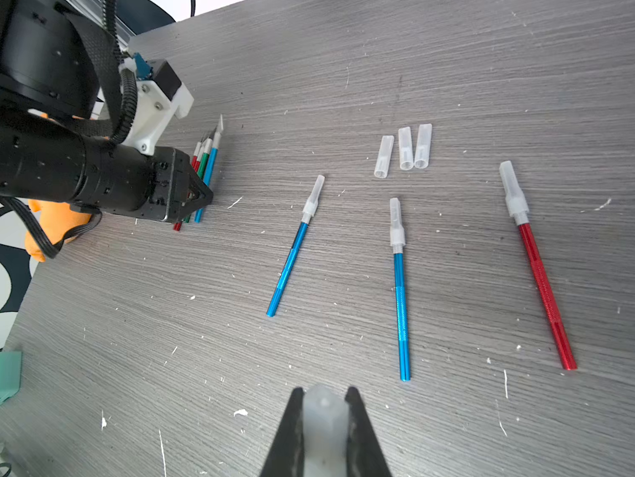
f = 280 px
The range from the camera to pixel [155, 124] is 28.6cm.
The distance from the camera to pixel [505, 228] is 21.9cm.
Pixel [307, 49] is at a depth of 38.6cm.
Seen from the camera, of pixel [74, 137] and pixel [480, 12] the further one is pixel [480, 12].
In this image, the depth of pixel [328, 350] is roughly 25.6cm.
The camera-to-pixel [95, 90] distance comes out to 20.7cm.
